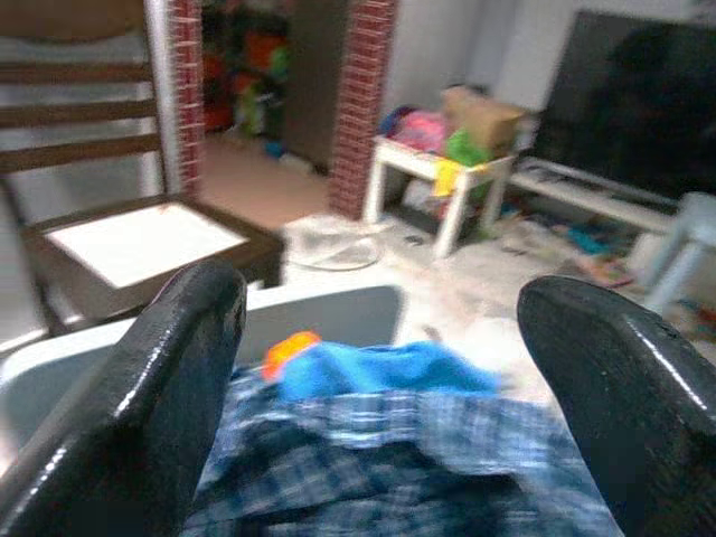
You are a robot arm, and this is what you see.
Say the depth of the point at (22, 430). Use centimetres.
33.7
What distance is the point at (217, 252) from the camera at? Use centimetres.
89.3
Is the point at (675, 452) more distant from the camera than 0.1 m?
no
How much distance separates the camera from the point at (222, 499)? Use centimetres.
20.2
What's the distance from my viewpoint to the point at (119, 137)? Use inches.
41.9
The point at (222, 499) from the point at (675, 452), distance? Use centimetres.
19.1
